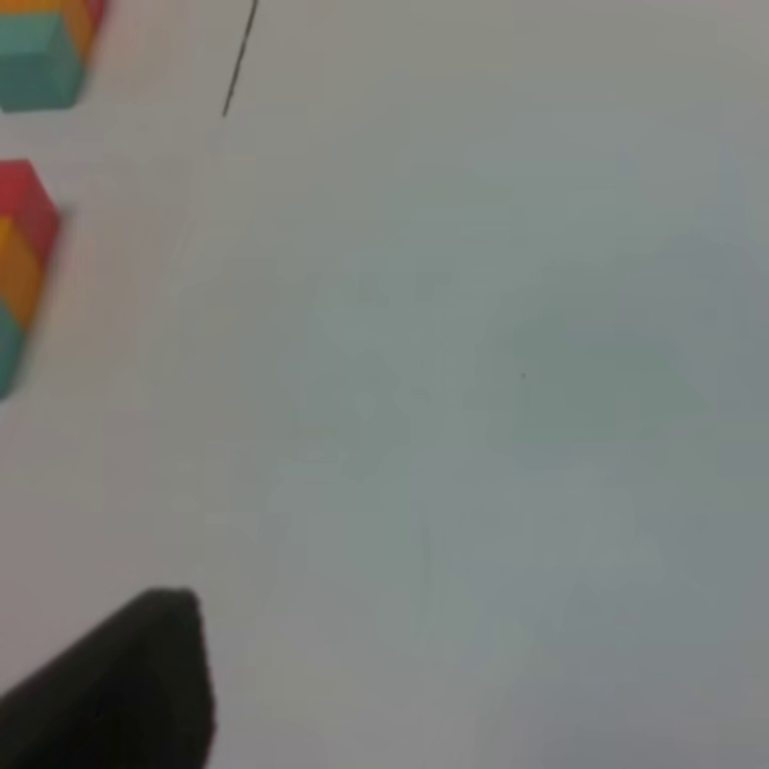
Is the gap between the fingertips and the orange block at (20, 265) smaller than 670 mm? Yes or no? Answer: Yes.
